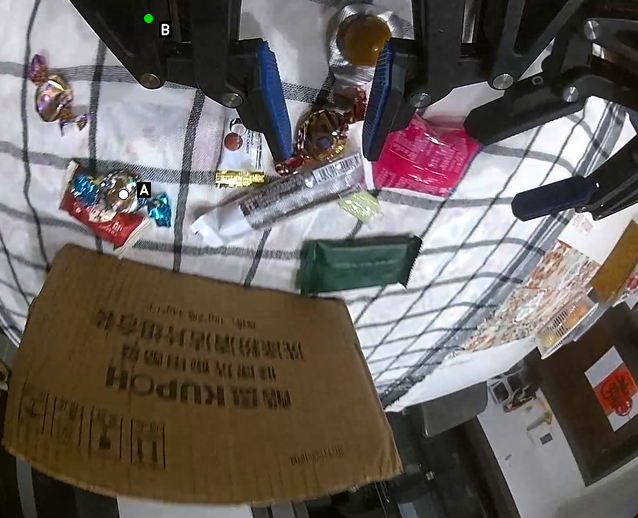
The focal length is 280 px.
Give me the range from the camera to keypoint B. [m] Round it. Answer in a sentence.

The distance from the camera to keypoint B comes out to 0.04 m.

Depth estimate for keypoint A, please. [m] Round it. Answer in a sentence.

The estimated depth of keypoint A from the camera is 0.12 m.

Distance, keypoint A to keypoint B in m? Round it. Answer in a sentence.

A straight line from keypoint A to keypoint B would be 0.10 m long.

